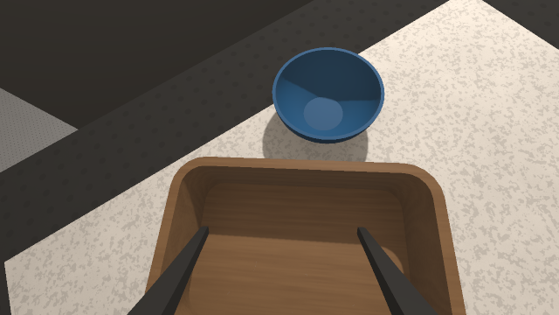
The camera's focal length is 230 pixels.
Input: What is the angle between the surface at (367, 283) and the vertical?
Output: about 90°
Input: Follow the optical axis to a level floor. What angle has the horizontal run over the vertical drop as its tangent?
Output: about 22°
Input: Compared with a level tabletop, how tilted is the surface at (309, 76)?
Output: about 52°
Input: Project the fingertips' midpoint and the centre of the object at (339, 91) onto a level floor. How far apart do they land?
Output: about 13.0 cm
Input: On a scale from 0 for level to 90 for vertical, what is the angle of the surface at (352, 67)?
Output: about 70°
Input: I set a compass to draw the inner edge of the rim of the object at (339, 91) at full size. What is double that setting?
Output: about 9.4 cm
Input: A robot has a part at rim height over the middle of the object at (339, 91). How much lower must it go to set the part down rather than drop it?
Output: about 4.0 cm
